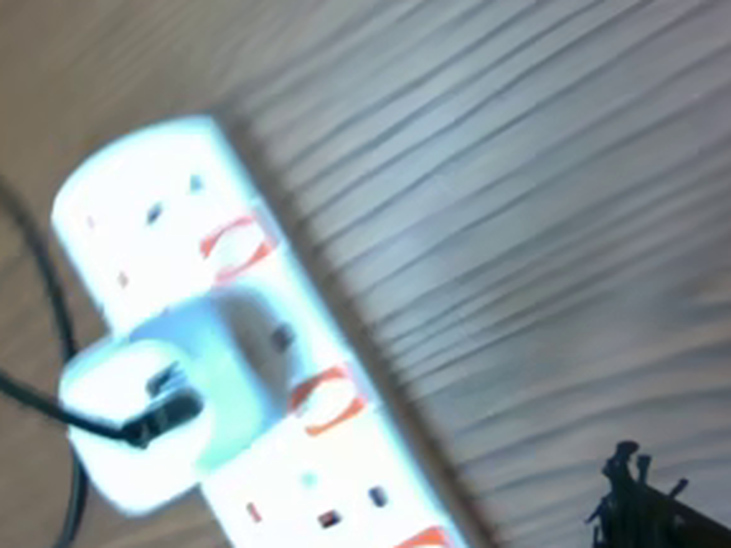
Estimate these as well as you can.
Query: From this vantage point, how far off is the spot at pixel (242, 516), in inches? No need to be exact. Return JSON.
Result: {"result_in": 10}
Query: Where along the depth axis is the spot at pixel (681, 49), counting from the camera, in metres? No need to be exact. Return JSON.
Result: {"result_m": 0.24}
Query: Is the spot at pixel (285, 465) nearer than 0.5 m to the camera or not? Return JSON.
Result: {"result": true}
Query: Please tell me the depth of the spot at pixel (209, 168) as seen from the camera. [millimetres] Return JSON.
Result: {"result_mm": 253}
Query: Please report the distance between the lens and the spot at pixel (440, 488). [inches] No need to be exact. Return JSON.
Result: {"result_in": 11}
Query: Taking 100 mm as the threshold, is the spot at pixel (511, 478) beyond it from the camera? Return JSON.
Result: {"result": true}
